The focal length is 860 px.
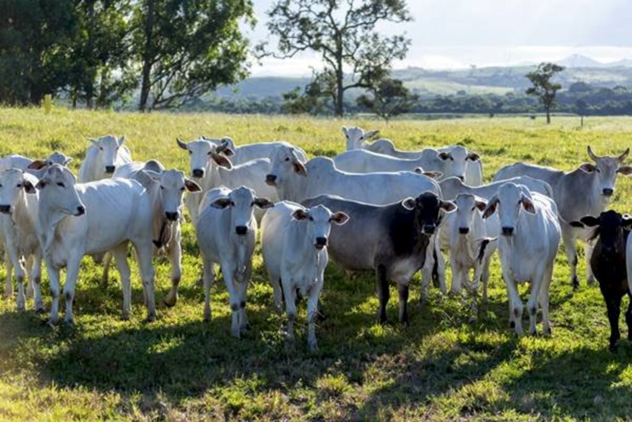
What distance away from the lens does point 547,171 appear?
14.9 m

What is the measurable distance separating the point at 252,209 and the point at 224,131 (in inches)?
624

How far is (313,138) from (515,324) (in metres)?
15.7

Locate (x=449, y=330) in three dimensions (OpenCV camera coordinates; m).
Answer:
(1.64, 1.46, 10.62)

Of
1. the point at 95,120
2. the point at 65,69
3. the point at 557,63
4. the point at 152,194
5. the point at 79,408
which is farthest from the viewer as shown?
the point at 557,63

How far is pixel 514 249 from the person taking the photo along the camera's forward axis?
10578 mm

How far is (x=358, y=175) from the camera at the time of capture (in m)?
13.7

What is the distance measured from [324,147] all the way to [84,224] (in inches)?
543

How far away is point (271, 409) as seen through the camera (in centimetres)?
816

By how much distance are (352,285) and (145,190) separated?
334cm

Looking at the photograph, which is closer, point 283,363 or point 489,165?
point 283,363

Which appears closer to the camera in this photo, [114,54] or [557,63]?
[114,54]

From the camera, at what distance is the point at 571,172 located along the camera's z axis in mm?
14555

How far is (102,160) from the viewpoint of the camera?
15164 mm

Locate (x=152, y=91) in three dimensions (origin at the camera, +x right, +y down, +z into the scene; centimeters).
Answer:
(-980, -715, 5191)

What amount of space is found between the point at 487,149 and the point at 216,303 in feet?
49.5

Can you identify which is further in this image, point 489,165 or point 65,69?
point 65,69

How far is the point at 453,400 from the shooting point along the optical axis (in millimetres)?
8406

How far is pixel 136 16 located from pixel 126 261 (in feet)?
124

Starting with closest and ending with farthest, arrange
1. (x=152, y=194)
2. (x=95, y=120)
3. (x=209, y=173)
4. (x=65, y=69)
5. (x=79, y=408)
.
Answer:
1. (x=79, y=408)
2. (x=152, y=194)
3. (x=209, y=173)
4. (x=95, y=120)
5. (x=65, y=69)

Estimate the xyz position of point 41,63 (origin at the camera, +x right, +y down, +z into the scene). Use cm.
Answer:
(-1337, -717, 4203)

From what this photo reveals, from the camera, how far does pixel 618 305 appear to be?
416 inches

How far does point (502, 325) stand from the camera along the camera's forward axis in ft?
36.5
